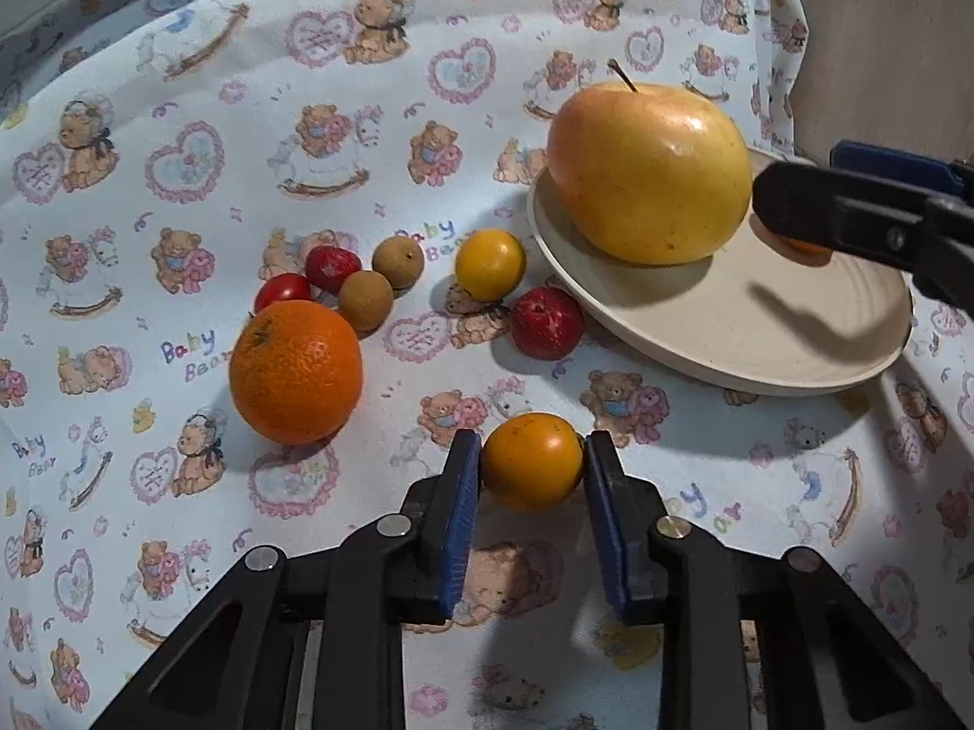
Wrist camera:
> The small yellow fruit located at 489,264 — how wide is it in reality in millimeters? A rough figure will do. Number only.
29
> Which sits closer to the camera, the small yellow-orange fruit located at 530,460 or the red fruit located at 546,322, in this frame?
small yellow-orange fruit
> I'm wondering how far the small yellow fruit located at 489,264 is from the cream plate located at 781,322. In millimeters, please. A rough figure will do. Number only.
129
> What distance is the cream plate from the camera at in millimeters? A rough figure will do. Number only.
173
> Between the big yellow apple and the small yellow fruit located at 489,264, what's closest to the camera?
big yellow apple
